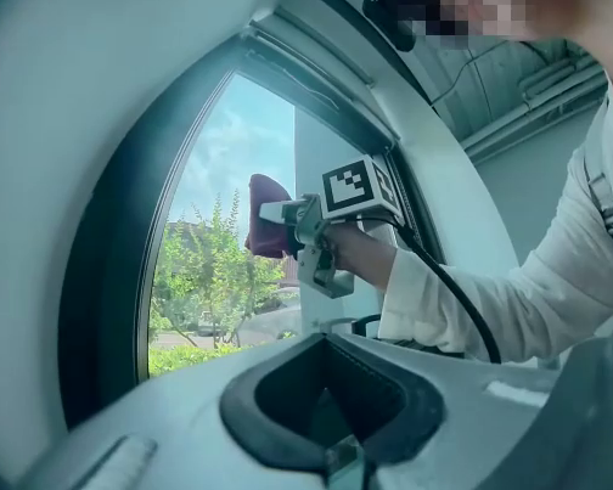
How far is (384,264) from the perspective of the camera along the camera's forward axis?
201 millimetres

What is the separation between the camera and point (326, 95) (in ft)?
1.67

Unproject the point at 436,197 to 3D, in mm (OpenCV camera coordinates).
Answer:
(488, -180, 586)

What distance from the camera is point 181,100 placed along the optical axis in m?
0.17

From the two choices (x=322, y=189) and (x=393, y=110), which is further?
(x=393, y=110)

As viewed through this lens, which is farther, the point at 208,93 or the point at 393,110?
the point at 393,110

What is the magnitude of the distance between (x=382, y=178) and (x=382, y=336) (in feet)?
0.62

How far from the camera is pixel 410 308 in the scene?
7.29 inches

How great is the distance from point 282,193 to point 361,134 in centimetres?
57.4

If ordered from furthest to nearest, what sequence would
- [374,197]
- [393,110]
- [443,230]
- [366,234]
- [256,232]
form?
1. [393,110]
2. [443,230]
3. [256,232]
4. [366,234]
5. [374,197]

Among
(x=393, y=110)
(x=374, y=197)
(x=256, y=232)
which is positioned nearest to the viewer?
(x=374, y=197)

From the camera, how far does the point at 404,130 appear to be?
0.72m

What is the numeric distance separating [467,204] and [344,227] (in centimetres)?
59.0

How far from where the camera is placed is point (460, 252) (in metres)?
0.50

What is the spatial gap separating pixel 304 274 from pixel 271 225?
9.9 centimetres

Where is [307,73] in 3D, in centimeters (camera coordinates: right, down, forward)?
(-0.8, -53.7, 44.7)

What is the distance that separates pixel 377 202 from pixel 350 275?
0.379ft

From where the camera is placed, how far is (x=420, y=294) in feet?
0.60

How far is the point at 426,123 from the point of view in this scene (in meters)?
0.63

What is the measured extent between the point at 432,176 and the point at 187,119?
30.69 inches

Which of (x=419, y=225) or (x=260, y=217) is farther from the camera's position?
(x=419, y=225)

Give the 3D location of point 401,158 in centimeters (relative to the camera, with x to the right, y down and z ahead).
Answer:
(41.7, -38.3, 70.0)

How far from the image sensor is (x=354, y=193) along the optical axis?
18.2 centimetres
